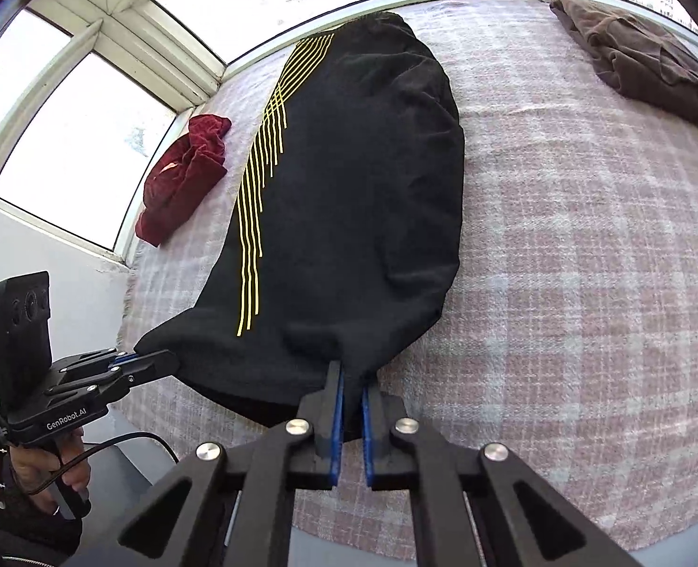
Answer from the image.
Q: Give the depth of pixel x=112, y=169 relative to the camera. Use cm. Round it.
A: 37
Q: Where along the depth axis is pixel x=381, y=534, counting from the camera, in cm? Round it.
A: 14
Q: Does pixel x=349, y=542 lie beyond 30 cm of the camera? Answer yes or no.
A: no
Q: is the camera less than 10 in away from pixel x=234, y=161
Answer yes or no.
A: no
